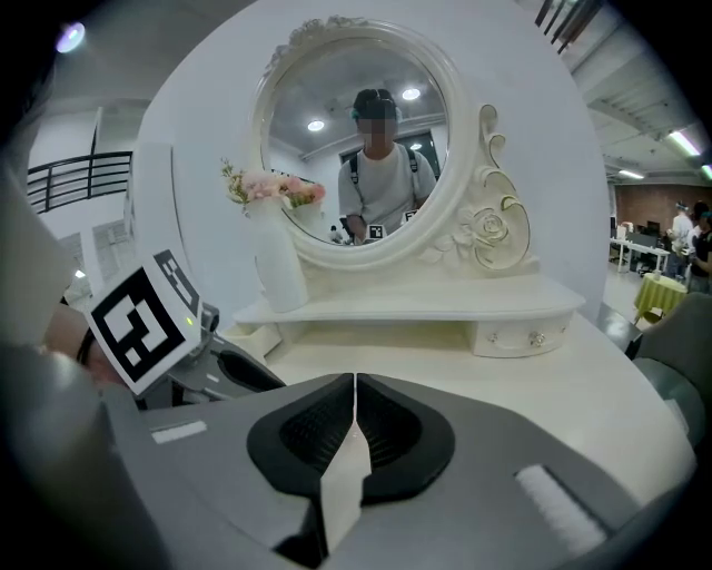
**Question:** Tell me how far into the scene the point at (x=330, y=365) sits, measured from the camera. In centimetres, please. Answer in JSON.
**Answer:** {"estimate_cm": 29.4}

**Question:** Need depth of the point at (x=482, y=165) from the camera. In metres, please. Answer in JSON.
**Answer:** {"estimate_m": 0.213}

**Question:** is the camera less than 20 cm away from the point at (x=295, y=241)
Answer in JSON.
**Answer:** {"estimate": false}

